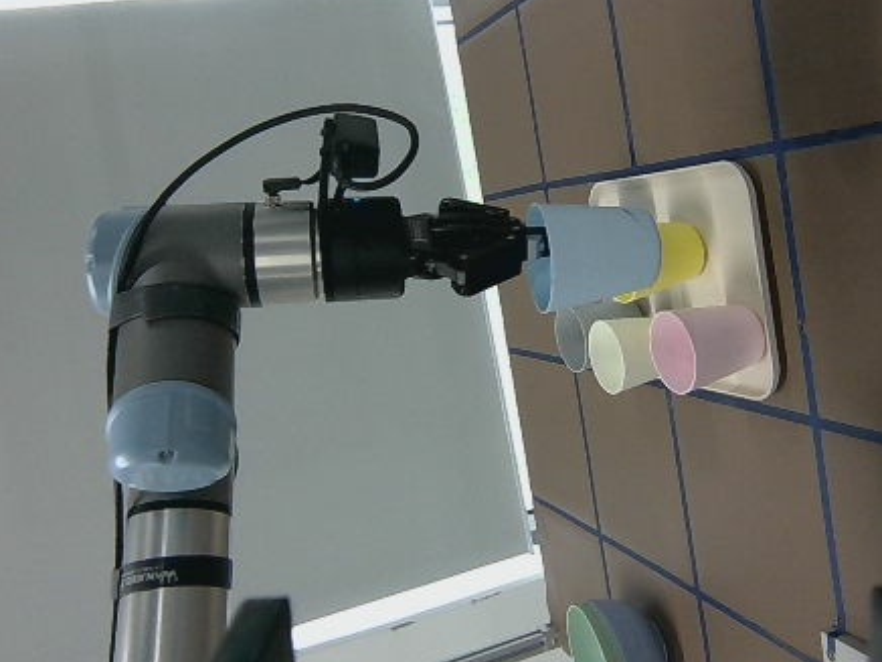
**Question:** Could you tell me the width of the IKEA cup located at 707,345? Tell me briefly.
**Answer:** About 64 millimeters.

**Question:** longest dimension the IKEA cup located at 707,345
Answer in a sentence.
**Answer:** It measures roughly 100 millimeters.

